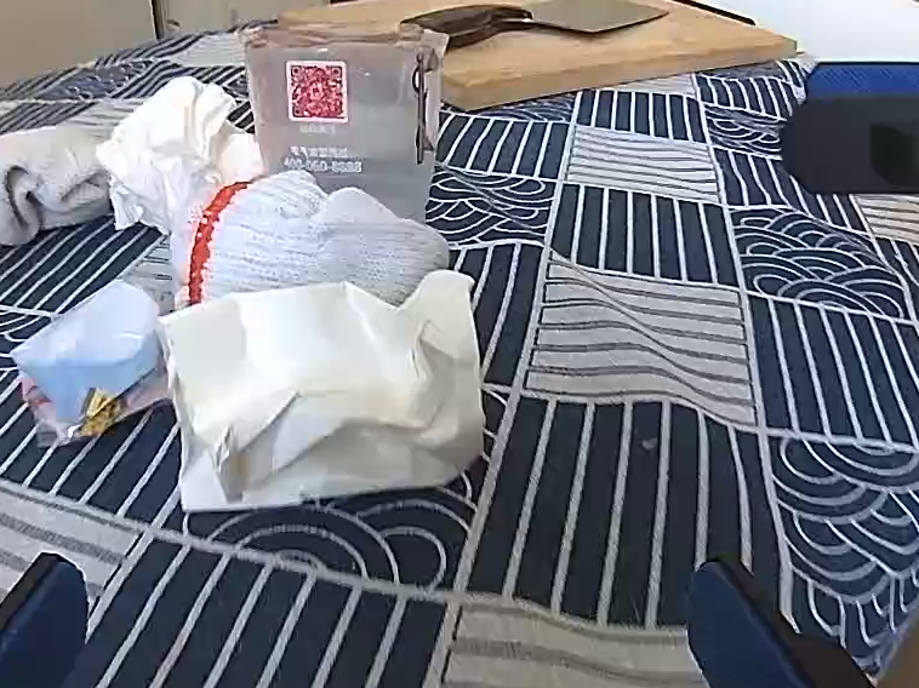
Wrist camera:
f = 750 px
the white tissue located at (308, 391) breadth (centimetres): 6.6
